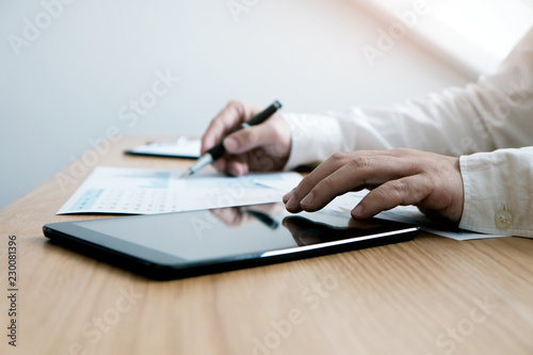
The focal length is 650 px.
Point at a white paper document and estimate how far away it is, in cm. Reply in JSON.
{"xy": [173, 190], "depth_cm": 55.6}
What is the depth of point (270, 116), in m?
0.72
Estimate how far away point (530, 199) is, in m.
0.46
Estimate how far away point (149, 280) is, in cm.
35.8
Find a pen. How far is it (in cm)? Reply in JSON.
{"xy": [220, 146], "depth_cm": 67.5}
